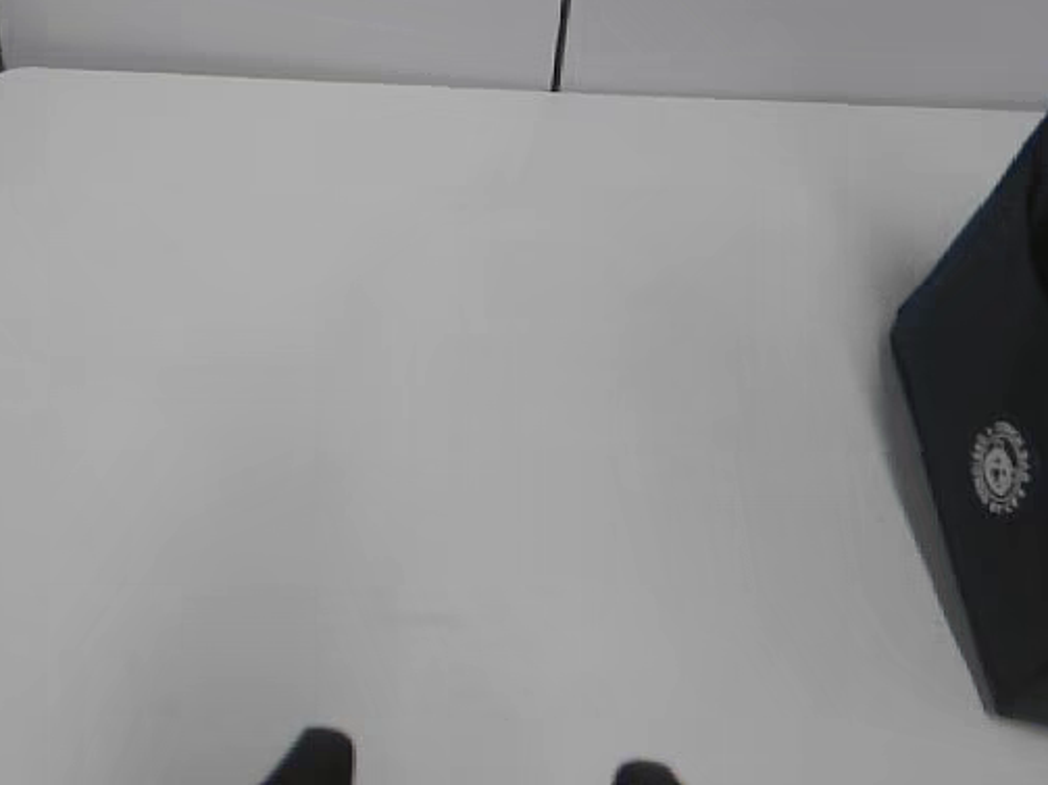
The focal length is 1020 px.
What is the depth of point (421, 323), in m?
0.450
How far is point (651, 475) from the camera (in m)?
0.402
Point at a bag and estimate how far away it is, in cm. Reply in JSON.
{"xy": [1005, 336], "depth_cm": 36.6}
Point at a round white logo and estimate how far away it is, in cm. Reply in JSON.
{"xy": [1001, 461], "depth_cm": 35.9}
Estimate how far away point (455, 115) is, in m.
0.563
